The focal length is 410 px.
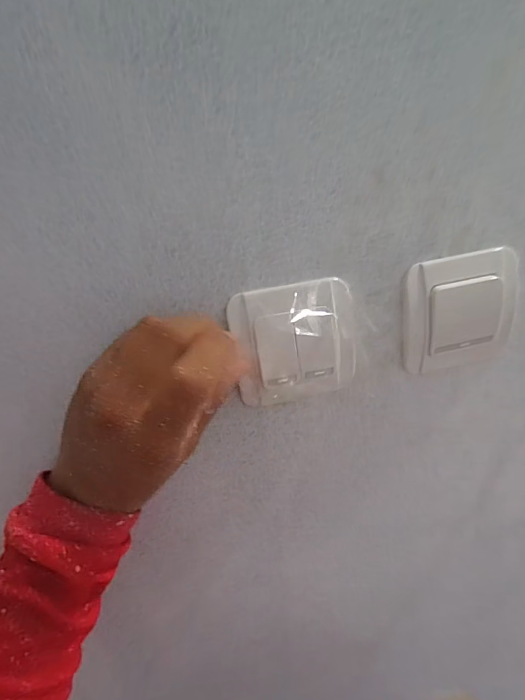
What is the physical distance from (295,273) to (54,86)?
0.15 meters

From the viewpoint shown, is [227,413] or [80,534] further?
[227,413]

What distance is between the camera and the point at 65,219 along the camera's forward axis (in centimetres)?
22.9

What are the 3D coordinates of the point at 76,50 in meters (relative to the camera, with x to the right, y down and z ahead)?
(-0.084, -0.134, 0.207)

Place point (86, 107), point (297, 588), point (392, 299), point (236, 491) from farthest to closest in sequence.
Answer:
point (297, 588) → point (236, 491) → point (392, 299) → point (86, 107)

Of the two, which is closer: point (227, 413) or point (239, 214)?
point (239, 214)

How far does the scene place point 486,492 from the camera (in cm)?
35.5

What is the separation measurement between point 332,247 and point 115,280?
12.9 centimetres

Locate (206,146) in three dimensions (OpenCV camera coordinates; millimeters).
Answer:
(-28, -104, 228)

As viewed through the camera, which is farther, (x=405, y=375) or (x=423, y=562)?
(x=423, y=562)

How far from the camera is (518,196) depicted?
26.6 cm

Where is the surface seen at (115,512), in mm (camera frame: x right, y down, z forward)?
(-84, 95, 230)

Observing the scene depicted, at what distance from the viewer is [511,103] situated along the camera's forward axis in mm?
246

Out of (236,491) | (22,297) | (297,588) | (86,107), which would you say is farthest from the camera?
(297,588)

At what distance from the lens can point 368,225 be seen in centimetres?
25.6

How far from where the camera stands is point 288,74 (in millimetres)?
224

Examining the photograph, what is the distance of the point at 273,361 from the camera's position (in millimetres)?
261

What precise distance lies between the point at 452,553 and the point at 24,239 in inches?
16.87

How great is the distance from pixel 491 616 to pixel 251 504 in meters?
0.35

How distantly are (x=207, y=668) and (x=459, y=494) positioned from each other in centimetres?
29.8

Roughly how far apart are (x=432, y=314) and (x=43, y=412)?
25.7 cm

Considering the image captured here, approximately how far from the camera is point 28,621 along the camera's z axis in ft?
0.71

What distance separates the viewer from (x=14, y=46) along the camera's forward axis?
0.20m
